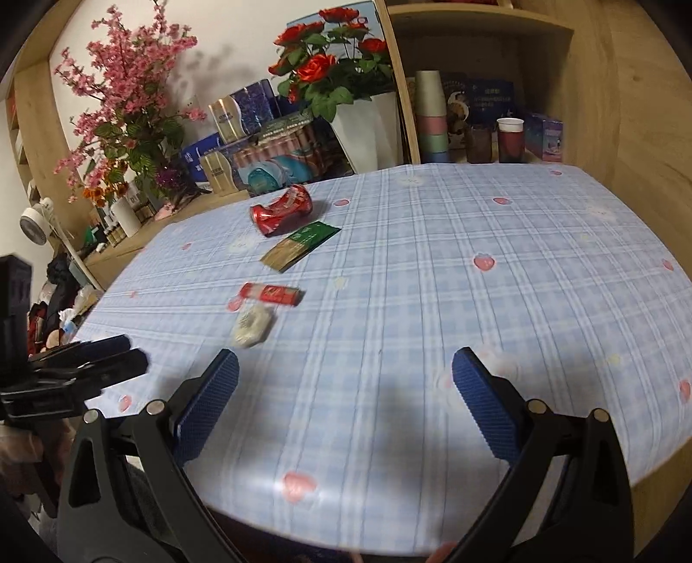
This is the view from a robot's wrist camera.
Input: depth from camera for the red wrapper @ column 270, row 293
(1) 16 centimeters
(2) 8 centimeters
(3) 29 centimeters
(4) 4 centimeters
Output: 3
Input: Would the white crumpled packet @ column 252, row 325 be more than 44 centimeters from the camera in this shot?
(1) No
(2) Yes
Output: 1
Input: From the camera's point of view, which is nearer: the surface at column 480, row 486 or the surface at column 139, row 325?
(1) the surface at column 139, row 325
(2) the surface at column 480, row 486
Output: 2
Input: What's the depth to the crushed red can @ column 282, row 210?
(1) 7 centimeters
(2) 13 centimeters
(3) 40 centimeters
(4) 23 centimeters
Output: 3
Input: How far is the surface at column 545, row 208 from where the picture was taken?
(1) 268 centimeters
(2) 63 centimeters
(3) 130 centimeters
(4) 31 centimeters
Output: 4
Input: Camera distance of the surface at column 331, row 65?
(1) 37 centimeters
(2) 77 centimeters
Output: 1
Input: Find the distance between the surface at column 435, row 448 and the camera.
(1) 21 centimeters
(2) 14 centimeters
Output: 2
